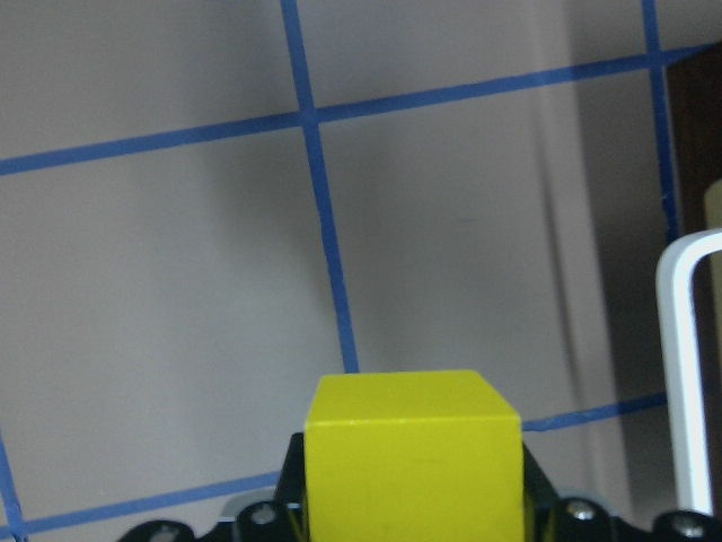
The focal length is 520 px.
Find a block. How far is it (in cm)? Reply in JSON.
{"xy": [414, 456], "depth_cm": 12.3}
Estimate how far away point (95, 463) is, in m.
0.351
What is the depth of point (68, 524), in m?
0.354
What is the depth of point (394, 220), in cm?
35.3
